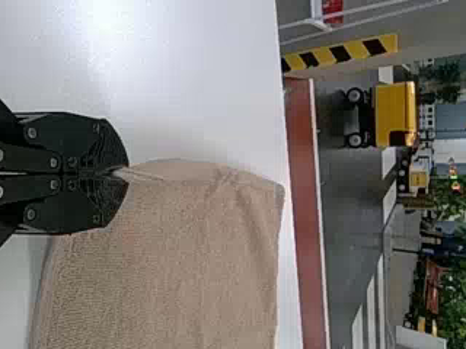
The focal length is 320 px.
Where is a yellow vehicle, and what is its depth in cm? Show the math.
Position in the image: (386, 105)
Edge pixels: (379, 86), (382, 147)
Apparent size = √((382 − 379)² + (147 − 86)²) = 61 px
Physical size ≈ 70.5 cm
Distance = focal length × physical size / apparent size = 320 × 70.5 / 61 = 369.8 cm
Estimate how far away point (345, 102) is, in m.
3.977
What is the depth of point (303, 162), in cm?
274.9
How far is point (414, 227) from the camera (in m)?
8.392
